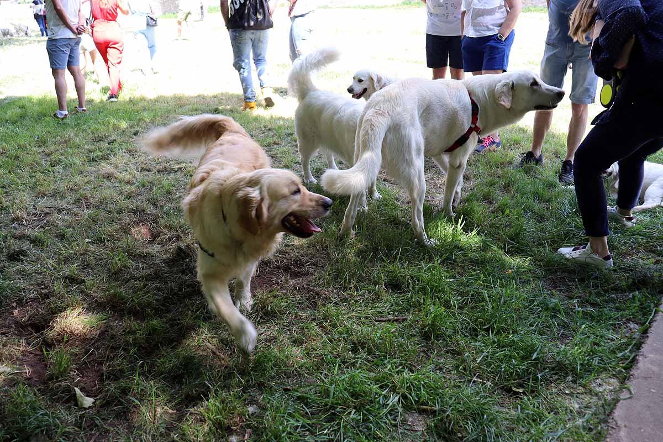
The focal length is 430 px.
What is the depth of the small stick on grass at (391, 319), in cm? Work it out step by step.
Edge pixels: (374, 319), (407, 318)
True size ≈ 20.6 cm
Apparent size = sqrt((407 - 374)^2 + (319 - 318)^2) = 33 px
Distance from the camera = focal length * true size / apparent size = 430 * 20.6 / 33 = 268.4 cm
